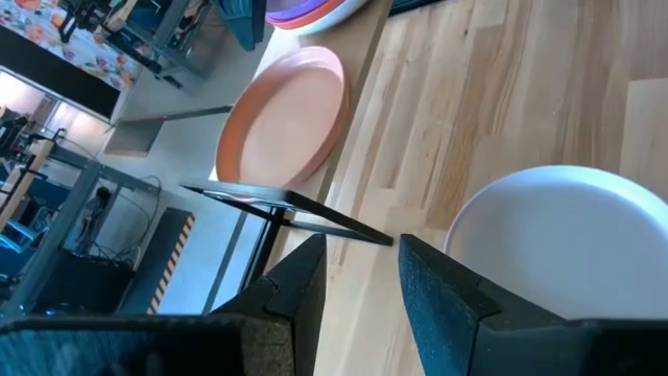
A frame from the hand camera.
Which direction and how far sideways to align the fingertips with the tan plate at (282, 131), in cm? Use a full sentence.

The TCP must translate sideways to align with the tan plate at (282, 131), by 7.1 centimetres to the left.

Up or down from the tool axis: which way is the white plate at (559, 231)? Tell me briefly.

Move down.

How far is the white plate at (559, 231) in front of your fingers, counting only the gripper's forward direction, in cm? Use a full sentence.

In the pointing direction, the distance still to close between the jaws and the white plate at (559, 231) is 18.1 centimetres.

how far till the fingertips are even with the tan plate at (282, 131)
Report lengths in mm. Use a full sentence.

Along the tool axis, the tan plate at (282, 131) sits beyond the tool tip by 281 millimetres.

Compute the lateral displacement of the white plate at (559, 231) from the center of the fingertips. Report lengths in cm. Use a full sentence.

The lateral shift required before the jaws line up with the white plate at (559, 231) is 19.5 centimetres to the right.

